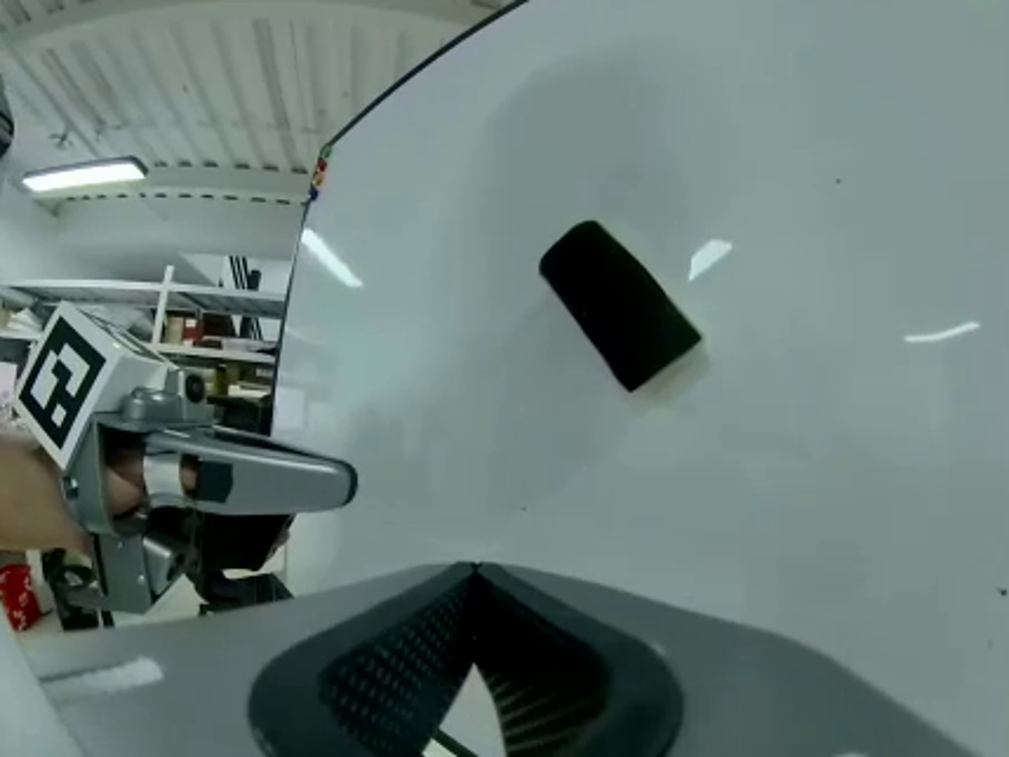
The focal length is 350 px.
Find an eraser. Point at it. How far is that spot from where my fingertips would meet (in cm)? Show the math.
Where the fingertips would meet: pixel (457, 552), depth ≈ 10.7 cm
Eraser: pixel (619, 306), depth ≈ 21.8 cm
Ahead = object depth − fingertip depth = 21.8 − 10.7 = 11.1 cm
Right of the fingertips ≈ 9.7 cm
Down from the fingertips ≈ -10.4 cm
Total distance = √(ahead² + right² + down²) = √(11.1² + 9.7² + (-10.4)²) = 18.0 cm
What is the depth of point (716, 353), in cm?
19.2
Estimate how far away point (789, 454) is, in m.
0.159
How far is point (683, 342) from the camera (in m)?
0.197
